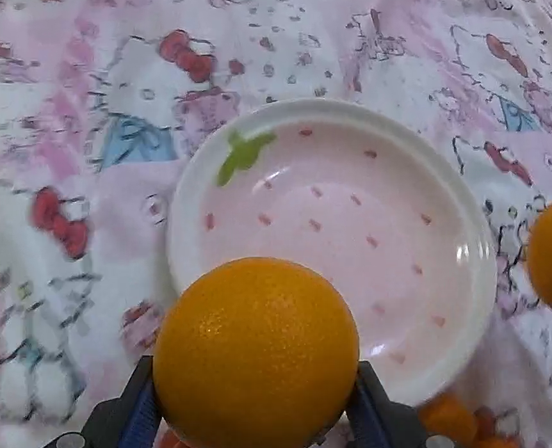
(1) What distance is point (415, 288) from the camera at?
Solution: It's about 9.3 inches away.
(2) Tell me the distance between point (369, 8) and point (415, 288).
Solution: 9.8 inches or so.
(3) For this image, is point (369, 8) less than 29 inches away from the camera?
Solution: yes
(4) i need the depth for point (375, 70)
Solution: Estimated at 11.9 inches.
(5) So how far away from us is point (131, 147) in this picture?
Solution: That's 9.2 inches.
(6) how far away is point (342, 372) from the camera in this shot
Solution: Its depth is about 3.8 inches.
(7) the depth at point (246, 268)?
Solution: Maybe 4.0 inches.
